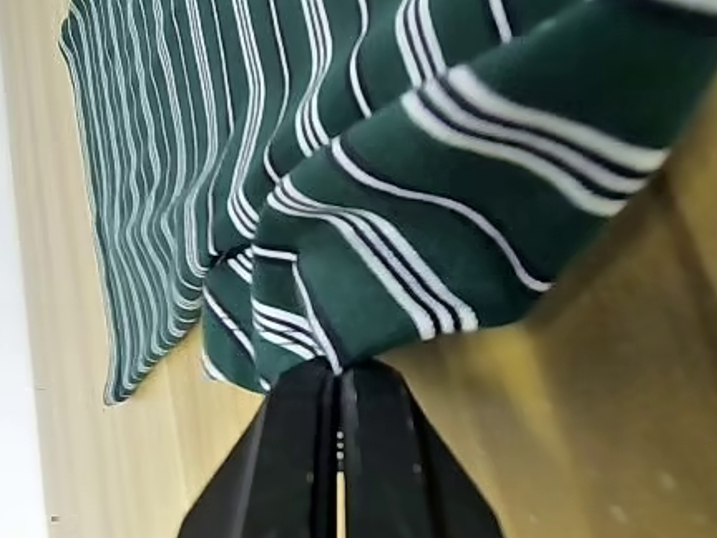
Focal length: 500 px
### What depth would a depth sensor at the camera report for the surface at (208, 445)? Measure in centimetres. Round it.
about 21 centimetres

### What depth would a depth sensor at the camera report for the surface at (156, 17)? Measure in centimetres. Round it.
about 23 centimetres

### What depth would a depth sensor at the camera report for the surface at (412, 19)? Measure in centimetres. Round it.
about 10 centimetres

### What depth would a depth sensor at the camera report for the surface at (669, 432)? Measure in centimetres. Round it.
about 9 centimetres

### What depth would a depth sensor at the camera report for the surface at (287, 228)? Measure in centimetres. Round it.
about 11 centimetres

### What depth would a depth sensor at the camera report for the surface at (528, 216)? Measure in centimetres. Round it.
about 9 centimetres

### how far away is the surface at (462, 322) from the camera in this shot
Measure in centimetres. Round it.
about 9 centimetres

### Estimate the distance that separates the surface at (462, 322) and the surface at (528, 216). Measure in centimetres. Round it.
about 2 centimetres

